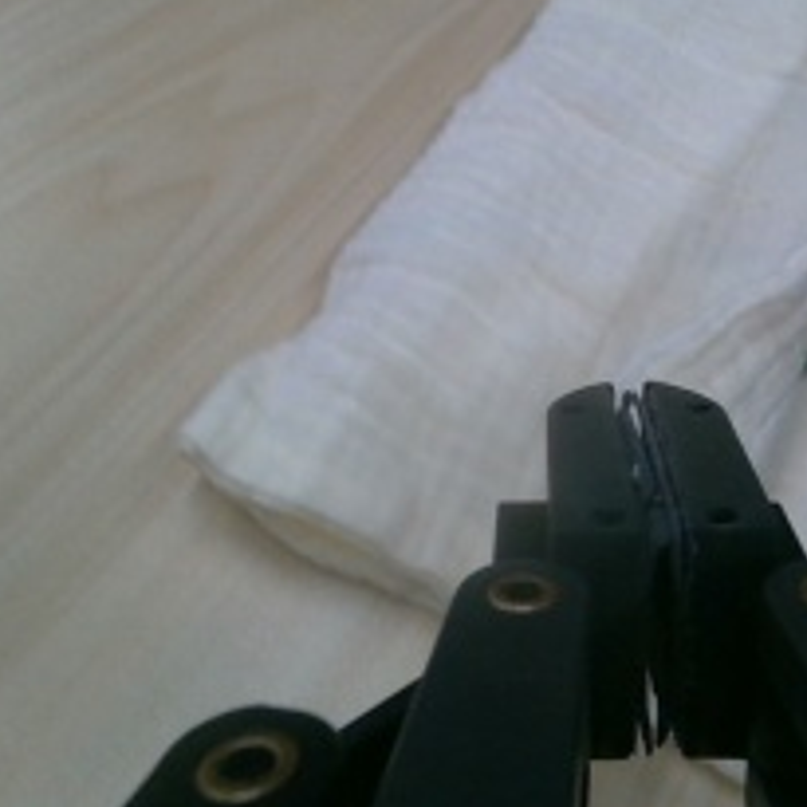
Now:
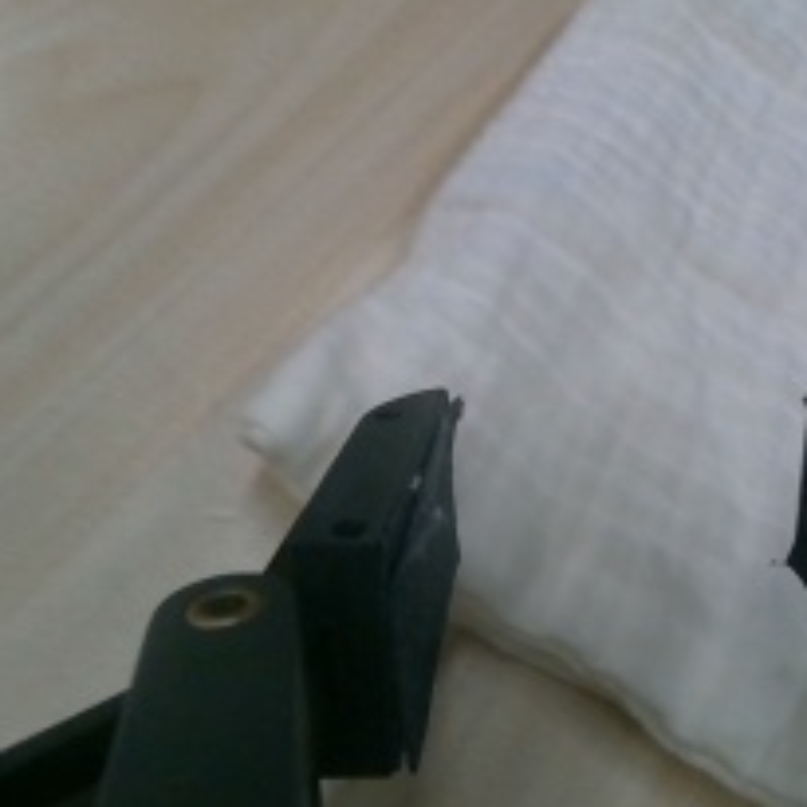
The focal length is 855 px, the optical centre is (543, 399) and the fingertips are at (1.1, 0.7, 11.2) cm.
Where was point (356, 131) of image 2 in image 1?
[333, 205]
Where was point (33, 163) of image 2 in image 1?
[88, 250]
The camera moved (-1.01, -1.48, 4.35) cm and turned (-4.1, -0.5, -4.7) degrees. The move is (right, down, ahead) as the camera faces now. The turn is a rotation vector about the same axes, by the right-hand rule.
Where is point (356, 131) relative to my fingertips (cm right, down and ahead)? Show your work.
In image 1: (333, 205)
Lens distortion: small
Without the rotation = (333, 205) rotated by (4.1, 0.5, 4.7) degrees = (356, 123)
Parallax in y = 123 - 131 = -8 px, too small to triangulate
Depth by eye ~ 15.5 cm
Right of the camera = (x - centre x) * depth / focal length = (356 - 543) * 15.5 / 855 = -3.4 cm
Down from the camera = (y - centre y) * depth / focal length = (131 - 399) * 15.5 / 855 = -4.9 cm
Offset = (right, down, depth) - fingertips = (-3.4, -4.9, 15.5) - (1.1, 0.7, 11.2) = (-4.5, -5.6, 4.3) cm
Between the fingers? no
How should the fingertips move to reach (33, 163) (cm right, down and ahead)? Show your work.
In image 1: (88, 250)
Lens distortion: small
Without the rotation = (88, 250) rotated by (4.1, 0.5, 4.7) degrees = (106, 150)
Parallax in x = 106 - 33 = 73 px
Pixels from centre = 106 - 543 = -437 px
Depth = (focal length * move right - pixels from centre * move ahead) / parallax = (855 * (-1.01) - (-437) * 4.35) / 73 = (-863.55 - (-1900.95)) / 73 = 1037.4 / 73 = 14.2 cm
Right of the camera ~ -8.6 cm
Down from the camera ~ -4.0 cm
Offset = (right, down, depth) - fingertips = (-8.6, -4.0, 14.2) - (1.1, 0.7, 11.2) = (-9.7, -4.7, 3.0) cm
Between the fingers? no
